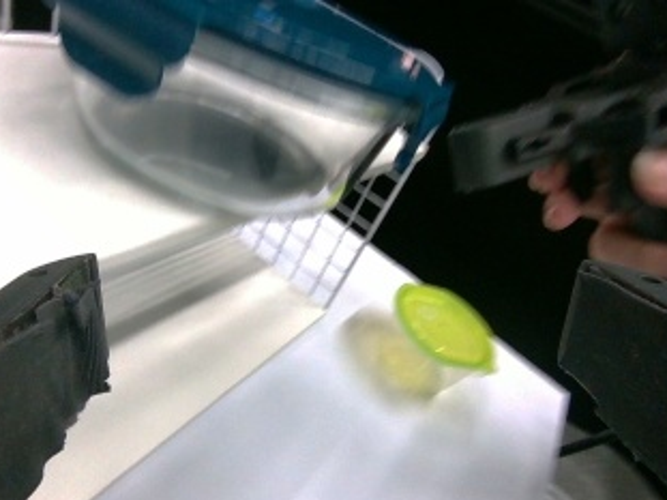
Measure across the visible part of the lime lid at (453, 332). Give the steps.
Actual size ≈ 10.8 cm
Endpoints: (402, 288), (495, 368)
Size in the image = √((495 - 402)² + (368 - 288)²) = 123 px
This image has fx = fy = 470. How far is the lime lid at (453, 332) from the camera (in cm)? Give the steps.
Depth = focal length · actual size / size in the image = 470 · 10.8 / 123 = 41.3 cm
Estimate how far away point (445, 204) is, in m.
1.113
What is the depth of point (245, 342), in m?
0.387
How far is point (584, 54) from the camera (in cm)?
95.0
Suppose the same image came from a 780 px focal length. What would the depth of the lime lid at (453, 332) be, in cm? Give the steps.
Depth = focal length · actual size / size in the image = 780 · 10.8 / 123 = 68.5 cm
